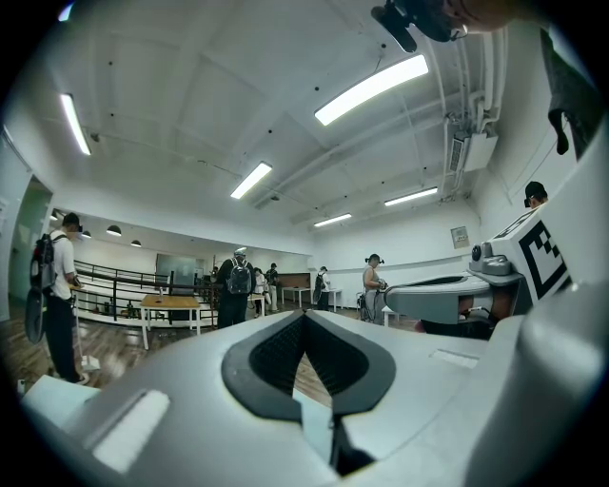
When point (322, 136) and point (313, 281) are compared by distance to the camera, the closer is point (322, 136).
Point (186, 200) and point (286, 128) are 2.90 metres apart.
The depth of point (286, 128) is 2.10 metres.
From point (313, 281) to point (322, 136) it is 5.11 metres.
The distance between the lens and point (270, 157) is 2.71 metres.
